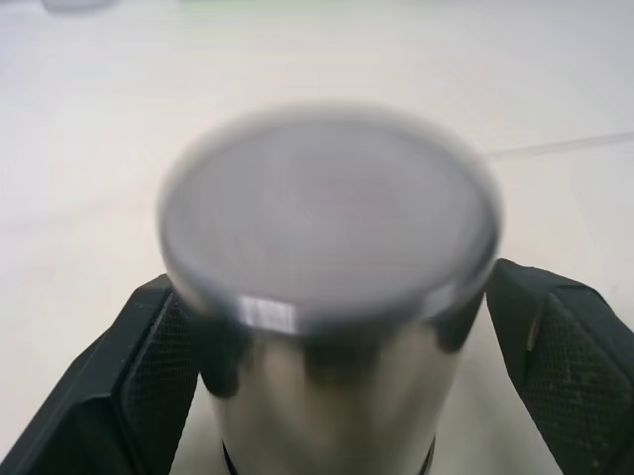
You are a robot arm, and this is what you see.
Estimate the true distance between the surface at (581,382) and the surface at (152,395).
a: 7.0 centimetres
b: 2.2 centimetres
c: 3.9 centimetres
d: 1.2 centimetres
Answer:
a
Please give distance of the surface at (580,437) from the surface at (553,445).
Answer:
0.8 centimetres
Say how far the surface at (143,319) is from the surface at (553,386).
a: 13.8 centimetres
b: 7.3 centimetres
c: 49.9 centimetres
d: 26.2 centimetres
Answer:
b
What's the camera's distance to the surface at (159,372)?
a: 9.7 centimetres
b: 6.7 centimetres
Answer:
b
